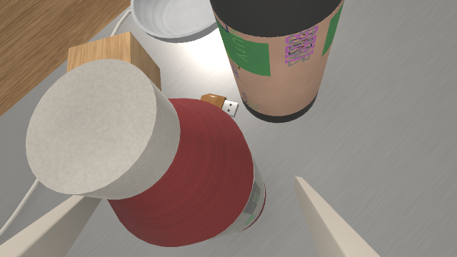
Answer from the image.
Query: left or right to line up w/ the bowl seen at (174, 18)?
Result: left
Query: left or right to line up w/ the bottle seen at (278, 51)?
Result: right
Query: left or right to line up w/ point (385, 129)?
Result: right
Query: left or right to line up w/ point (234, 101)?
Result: right
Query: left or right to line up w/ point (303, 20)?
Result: right
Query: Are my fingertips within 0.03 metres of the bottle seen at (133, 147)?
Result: No.
